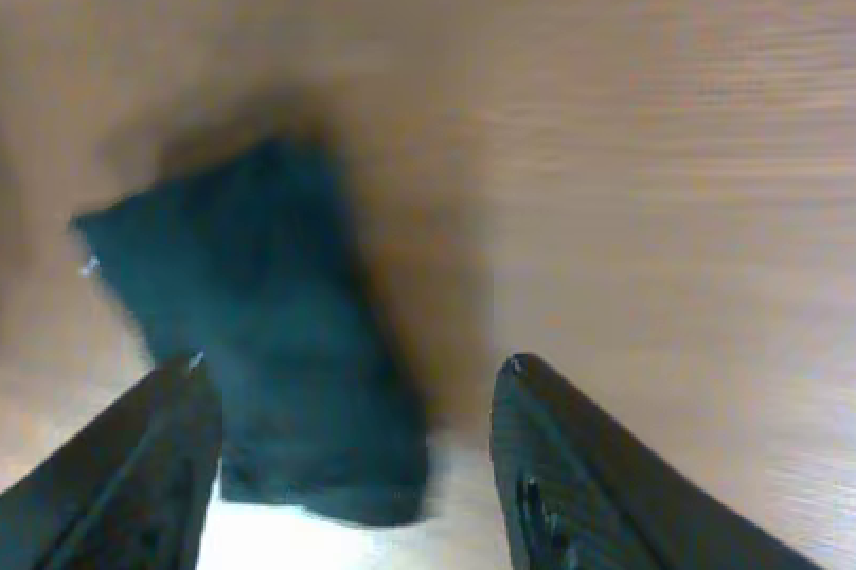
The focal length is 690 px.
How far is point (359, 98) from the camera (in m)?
0.300
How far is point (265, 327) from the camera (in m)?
0.288
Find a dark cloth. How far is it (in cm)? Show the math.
Position in the image: (223, 251)
Edges: (196, 175), (332, 515)
Size in pixels = sqrt((332 - 196)**2 + (515 - 175)**2) = 366 px
Real size ~ 16.1 cm
Distance from the camera = focal length * real size / size in pixels = 690 * 16.1 / 366 = 30.4 cm
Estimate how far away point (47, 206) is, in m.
0.432
